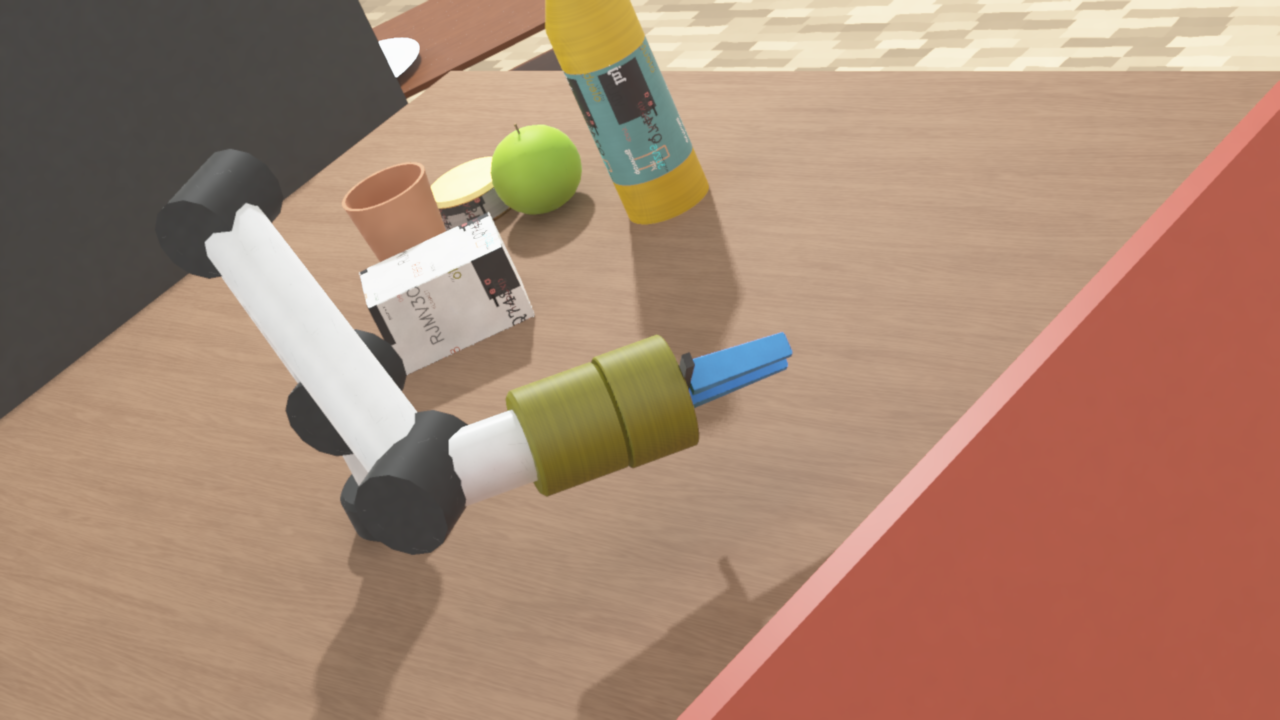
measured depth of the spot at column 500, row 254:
2.0 m.
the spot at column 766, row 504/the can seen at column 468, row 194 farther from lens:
The can seen at column 468, row 194.
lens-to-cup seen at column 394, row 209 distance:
2.1 m.
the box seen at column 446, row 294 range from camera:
2.0 m.
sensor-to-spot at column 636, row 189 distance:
2.1 m.
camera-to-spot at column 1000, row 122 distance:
2.0 m.
